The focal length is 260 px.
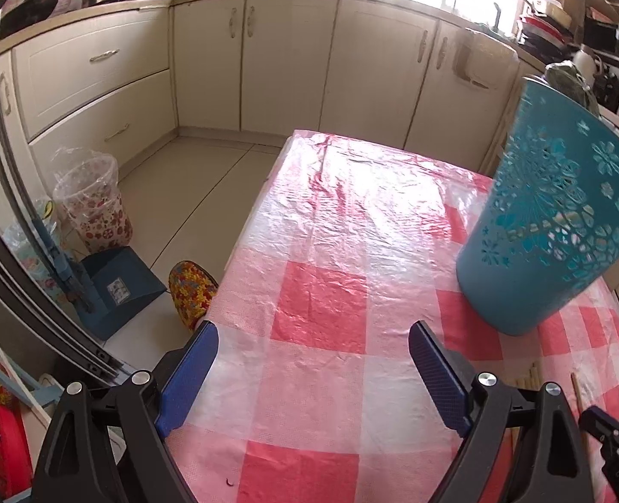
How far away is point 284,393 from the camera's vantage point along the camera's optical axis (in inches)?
4.69

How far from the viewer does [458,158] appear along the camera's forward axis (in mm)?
976

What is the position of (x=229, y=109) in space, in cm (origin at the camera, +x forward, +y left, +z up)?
(106.0, 37.2, 65.5)

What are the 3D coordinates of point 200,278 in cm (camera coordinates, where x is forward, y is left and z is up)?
(54.9, 24.2, -6.1)

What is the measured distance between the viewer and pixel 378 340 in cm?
14.7

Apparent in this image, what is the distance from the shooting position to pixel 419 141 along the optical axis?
0.98 m

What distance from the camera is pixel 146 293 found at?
589 mm

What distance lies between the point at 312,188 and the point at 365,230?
0.06 metres

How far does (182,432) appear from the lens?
0.09m

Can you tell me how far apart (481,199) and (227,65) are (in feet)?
3.67

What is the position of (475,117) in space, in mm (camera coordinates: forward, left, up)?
(816, -672, 546)

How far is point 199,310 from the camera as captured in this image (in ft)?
1.62

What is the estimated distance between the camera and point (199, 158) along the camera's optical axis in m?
1.08

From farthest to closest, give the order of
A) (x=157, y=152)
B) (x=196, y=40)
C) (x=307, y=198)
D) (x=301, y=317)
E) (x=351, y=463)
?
(x=157, y=152) > (x=196, y=40) > (x=307, y=198) > (x=301, y=317) > (x=351, y=463)

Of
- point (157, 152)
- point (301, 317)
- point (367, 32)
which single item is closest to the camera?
point (301, 317)

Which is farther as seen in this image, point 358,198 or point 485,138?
point 485,138

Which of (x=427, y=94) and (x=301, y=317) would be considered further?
(x=427, y=94)

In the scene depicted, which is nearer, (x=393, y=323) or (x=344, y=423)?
(x=344, y=423)

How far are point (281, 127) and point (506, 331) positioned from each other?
3.787 ft

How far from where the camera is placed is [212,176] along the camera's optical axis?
99.5 centimetres

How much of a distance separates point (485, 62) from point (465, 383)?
3.301 feet

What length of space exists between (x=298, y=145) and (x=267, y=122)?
94.3 cm

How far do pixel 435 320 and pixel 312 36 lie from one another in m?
1.06
